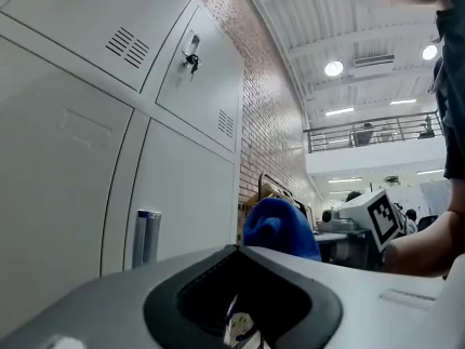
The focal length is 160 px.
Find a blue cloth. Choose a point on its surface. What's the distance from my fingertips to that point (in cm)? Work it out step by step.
Where the fingertips would meet: pixel (247, 243), depth ≈ 11.0 cm
Blue cloth: pixel (279, 227), depth ≈ 14.5 cm
Forward = object depth − fingertip depth = 14.5 − 11.0 = 3.5 cm
Right of the fingertips ≈ 3.3 cm
Down from the fingertips ≈ 0.2 cm
Distance = √(forward² + right² + down²) = √(3.5² + 3.3² + 0.2²) = 4.8 cm
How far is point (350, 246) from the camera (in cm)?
15.9
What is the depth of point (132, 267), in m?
0.188
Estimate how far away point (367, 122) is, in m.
3.676
